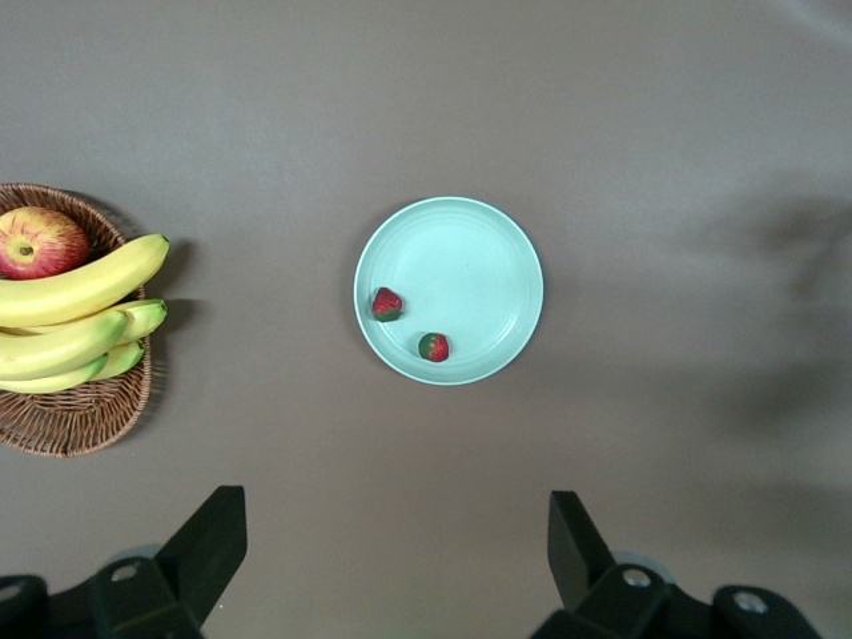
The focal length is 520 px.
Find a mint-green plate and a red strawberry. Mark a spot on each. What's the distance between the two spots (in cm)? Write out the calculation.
Mint-green plate: at (462, 266), depth ≈ 55.6 cm
Red strawberry: at (389, 302), depth ≈ 53.7 cm
Offset across the image ≈ 8.7 cm
Depth offset = 55.6 − 53.7 = 1.9 cm
Distance = √(offset across the image² + depth offset²) = √(8.7² + 1.9²) = 8.9 cm
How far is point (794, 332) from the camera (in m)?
0.601
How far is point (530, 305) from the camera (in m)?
0.554
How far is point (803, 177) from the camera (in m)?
0.564
